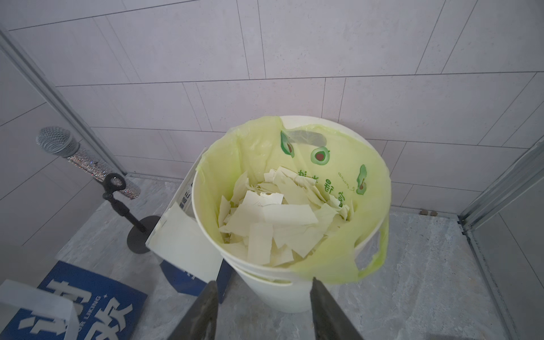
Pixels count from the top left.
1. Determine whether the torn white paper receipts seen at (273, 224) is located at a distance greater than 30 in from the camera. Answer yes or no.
no
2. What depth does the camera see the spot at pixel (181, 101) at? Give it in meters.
0.49 m
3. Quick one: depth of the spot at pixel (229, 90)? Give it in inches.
17 in
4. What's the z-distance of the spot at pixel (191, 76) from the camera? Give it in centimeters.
43 cm
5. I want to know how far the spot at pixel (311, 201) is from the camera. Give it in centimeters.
39 cm
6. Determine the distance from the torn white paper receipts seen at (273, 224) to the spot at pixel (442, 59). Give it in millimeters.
388 mm
